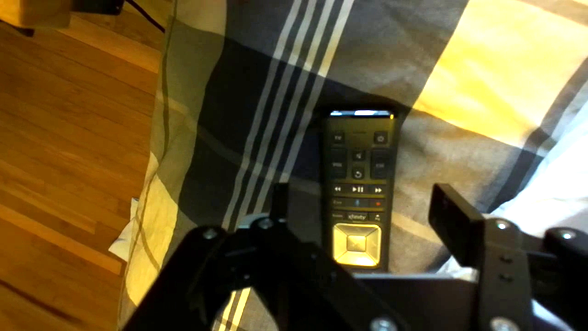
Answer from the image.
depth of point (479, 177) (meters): 0.224
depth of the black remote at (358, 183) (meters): 0.218
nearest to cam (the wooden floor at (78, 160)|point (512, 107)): point (512, 107)
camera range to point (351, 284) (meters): 0.085
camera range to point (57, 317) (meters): 1.356
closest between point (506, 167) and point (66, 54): point (506, 167)
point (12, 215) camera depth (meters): 1.226
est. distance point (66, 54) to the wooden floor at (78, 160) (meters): 0.329
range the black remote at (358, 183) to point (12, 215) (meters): 1.480
